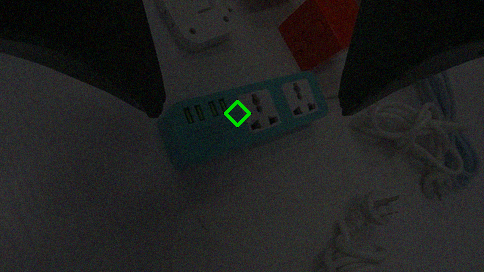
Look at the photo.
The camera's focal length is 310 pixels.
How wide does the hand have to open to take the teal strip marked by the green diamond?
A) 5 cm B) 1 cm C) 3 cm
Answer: A
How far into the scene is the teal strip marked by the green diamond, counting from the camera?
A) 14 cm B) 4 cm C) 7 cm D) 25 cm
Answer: D
